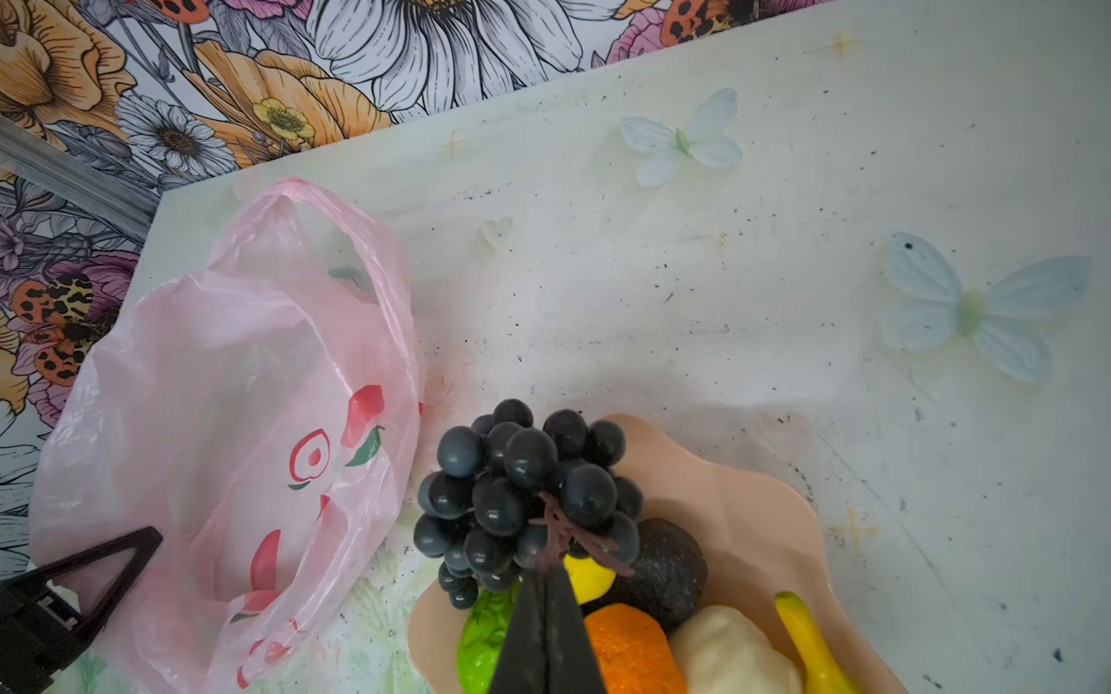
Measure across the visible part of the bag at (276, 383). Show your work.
Actual span ≈ 36.3 cm
Endpoints: (99, 653), (381, 225)
Span in the image = √((381 - 99)² + (653 - 225)²) = 513 px
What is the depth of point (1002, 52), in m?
0.301
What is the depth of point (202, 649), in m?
0.303
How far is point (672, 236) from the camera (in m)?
0.334
